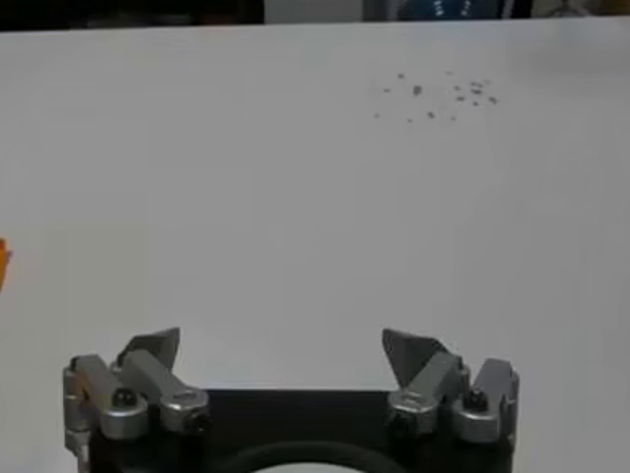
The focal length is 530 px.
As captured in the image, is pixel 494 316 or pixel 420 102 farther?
pixel 420 102

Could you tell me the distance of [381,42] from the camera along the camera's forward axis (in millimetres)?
602

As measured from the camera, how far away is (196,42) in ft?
2.046

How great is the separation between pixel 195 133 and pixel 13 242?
0.187 m

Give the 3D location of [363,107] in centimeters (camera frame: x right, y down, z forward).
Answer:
(4.5, -12.4, 51.3)

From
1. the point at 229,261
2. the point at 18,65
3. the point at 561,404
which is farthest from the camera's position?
the point at 18,65

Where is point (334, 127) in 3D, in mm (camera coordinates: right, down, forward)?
(17, -101, 493)

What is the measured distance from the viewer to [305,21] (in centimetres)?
163.0

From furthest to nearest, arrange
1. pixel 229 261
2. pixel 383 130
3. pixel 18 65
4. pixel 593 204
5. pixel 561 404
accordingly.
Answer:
pixel 18 65
pixel 383 130
pixel 593 204
pixel 229 261
pixel 561 404

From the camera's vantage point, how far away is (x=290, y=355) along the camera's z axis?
1.082ft

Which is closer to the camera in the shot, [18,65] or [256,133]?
[256,133]

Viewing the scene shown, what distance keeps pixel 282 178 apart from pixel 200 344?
6.52 inches

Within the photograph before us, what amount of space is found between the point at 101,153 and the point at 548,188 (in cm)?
38.4

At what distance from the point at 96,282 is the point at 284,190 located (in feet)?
0.535

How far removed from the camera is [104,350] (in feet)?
1.087

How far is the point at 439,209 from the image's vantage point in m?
0.415

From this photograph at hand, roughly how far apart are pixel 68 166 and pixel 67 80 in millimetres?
169

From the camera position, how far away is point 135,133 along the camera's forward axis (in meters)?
0.495

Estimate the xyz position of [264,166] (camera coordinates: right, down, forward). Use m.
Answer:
(-0.045, -0.061, 0.456)

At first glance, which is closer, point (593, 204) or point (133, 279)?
point (133, 279)

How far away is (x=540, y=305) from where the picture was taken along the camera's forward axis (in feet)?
1.159

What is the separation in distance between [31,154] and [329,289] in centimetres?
32.3

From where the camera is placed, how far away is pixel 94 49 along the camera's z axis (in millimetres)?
622
